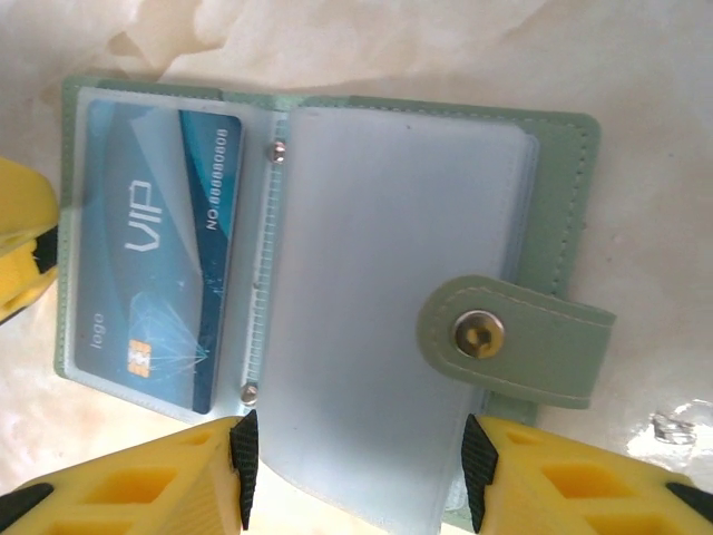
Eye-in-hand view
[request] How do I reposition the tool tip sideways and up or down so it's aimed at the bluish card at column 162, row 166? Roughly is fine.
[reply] Aiming the tool tip at the bluish card without moving forward requires 6 cm left and 5 cm up.
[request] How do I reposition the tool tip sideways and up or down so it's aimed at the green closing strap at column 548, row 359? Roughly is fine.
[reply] Aiming the tool tip at the green closing strap without moving forward requires 4 cm right and 2 cm up.
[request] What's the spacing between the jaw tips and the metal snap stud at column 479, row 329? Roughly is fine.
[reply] Right now, the metal snap stud at column 479, row 329 is 3 cm from the gripper tips.
